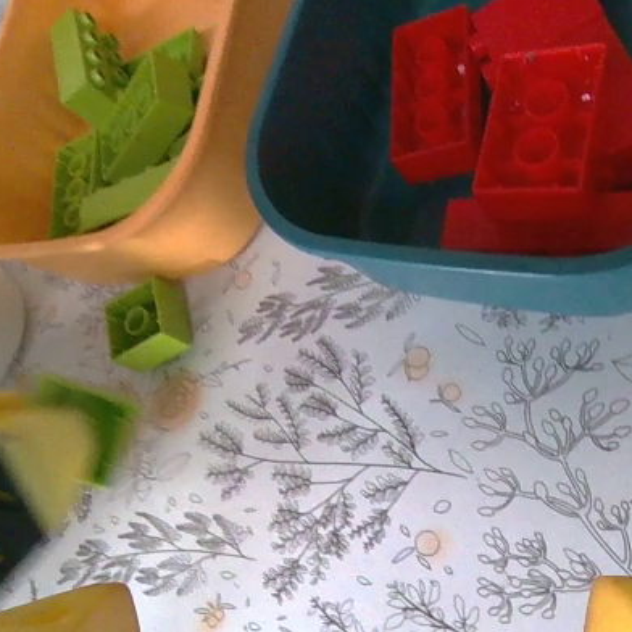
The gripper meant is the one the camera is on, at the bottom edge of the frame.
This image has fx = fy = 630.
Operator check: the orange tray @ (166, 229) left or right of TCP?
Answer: Left.
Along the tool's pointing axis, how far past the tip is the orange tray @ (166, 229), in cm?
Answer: Roughly 18.3 cm.
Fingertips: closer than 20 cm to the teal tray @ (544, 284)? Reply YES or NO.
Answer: YES.
